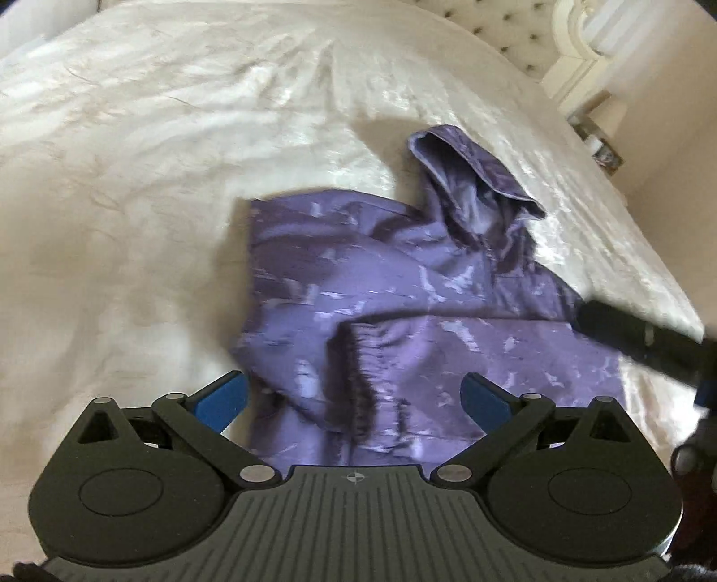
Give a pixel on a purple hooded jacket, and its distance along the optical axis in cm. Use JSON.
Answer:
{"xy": [404, 287], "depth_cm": 28.2}

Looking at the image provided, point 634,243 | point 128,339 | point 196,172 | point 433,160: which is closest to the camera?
point 128,339

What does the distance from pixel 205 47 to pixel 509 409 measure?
569mm

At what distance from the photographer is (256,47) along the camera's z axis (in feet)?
1.349

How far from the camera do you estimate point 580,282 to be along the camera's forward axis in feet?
1.492

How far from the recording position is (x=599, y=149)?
1390 mm

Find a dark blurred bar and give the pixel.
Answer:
(636, 335)

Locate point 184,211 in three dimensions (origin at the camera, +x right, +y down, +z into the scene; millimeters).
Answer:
(-149, -74, 247)

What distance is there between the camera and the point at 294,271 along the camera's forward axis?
0.240 meters

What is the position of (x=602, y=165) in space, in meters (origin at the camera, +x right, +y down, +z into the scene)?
(1.410, -0.784, 1.449)

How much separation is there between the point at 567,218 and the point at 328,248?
0.518 m

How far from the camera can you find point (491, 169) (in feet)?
1.503

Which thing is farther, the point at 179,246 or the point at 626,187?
the point at 626,187

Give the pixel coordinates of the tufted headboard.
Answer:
(494,26)

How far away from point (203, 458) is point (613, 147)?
2.201 metres

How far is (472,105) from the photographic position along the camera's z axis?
0.645m

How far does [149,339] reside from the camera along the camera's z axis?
0.640 feet

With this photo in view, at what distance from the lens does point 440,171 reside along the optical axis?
1.306 feet

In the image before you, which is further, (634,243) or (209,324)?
(634,243)

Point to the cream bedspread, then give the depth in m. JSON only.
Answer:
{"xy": [180, 156], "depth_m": 0.268}

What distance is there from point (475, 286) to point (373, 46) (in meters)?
0.616
